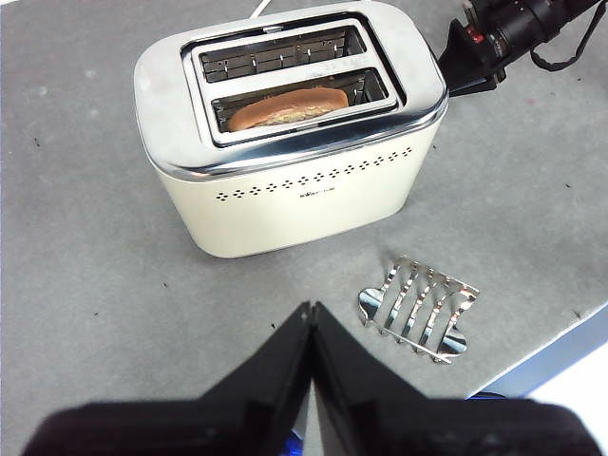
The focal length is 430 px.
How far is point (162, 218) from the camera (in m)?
0.497
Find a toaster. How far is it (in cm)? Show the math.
Position in the image: (267, 187)
Edges: (150, 160), (446, 88)
Span in pixels = √((446 − 150)² + (160 − 88)²) = 305 px
Real span ≈ 23.8 cm
Distance = focal length × real span / span in pixels = 430 × 23.8 / 305 = 33.6 cm
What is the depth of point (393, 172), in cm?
38.5
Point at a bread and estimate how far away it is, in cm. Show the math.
Position in the image: (305, 104)
Edges: (230, 119), (346, 95)
Span in pixels = √((346 − 230)² + (119 − 95)²) = 118 px
Real span ≈ 9.4 cm
Distance = focal length × real span / span in pixels = 430 × 9.4 / 118 = 34.3 cm
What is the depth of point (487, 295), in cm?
46.6
